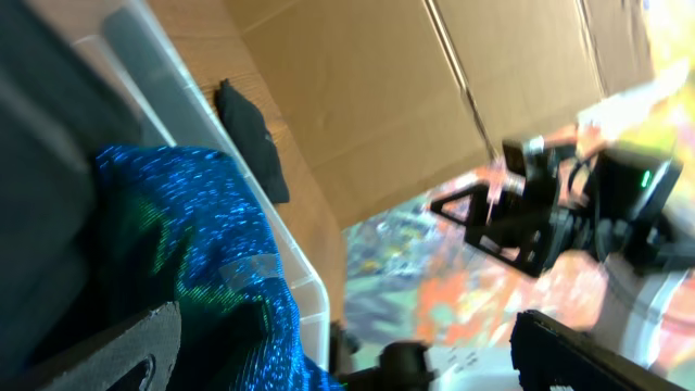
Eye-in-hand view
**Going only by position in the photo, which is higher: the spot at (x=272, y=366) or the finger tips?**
the finger tips

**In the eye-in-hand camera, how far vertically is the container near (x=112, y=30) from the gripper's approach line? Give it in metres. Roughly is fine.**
0.07 up

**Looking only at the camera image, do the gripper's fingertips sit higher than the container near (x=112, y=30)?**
no

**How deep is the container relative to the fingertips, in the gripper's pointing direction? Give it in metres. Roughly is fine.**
0.18

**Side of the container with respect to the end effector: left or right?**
left

